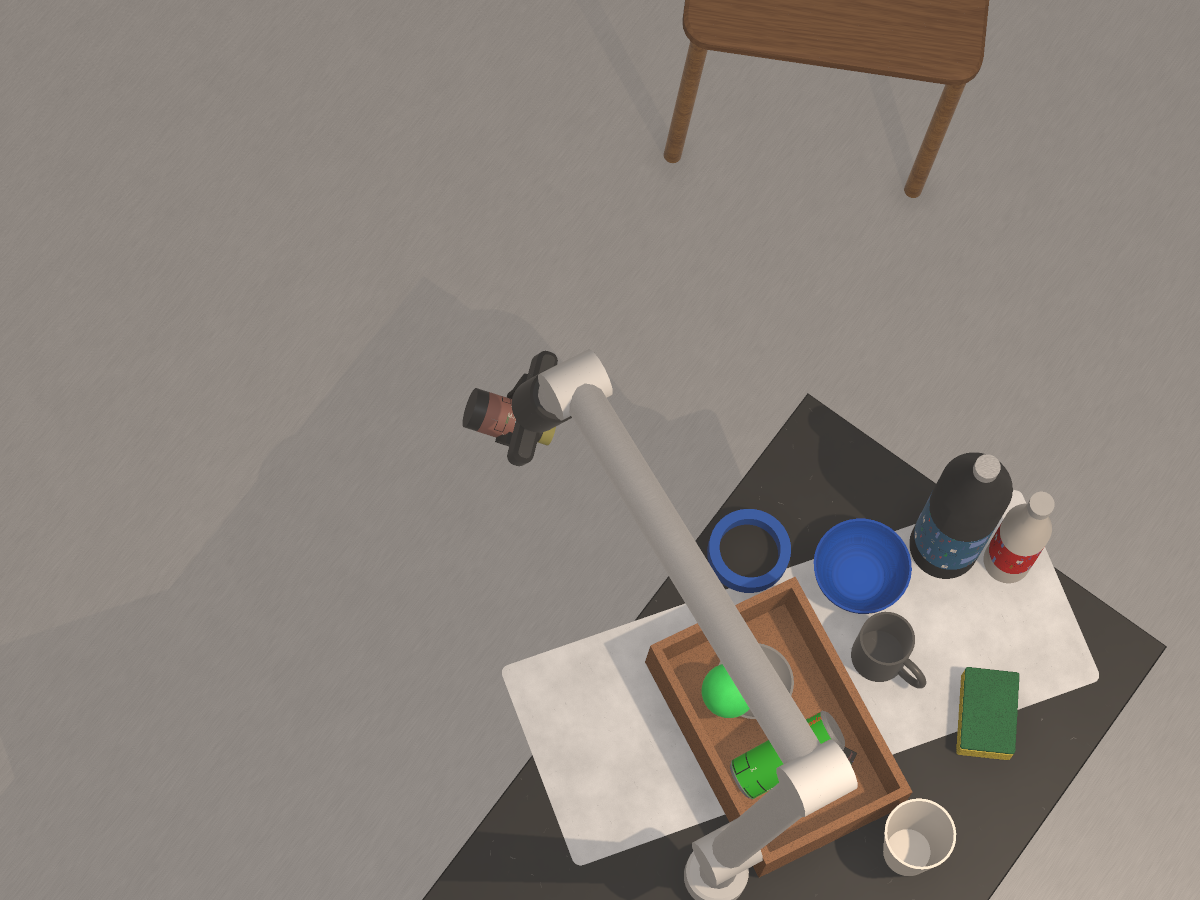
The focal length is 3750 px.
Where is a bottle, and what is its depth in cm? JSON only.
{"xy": [1020, 539], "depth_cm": 452.3}
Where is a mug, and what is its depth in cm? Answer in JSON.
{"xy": [886, 650], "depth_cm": 462.2}
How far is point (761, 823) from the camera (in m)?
4.05
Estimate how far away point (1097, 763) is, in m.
5.58
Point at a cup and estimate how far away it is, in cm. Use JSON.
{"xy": [918, 837], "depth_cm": 454.9}
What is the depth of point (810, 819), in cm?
454.7
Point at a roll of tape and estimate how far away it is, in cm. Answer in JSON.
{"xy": [757, 521], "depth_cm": 464.8}
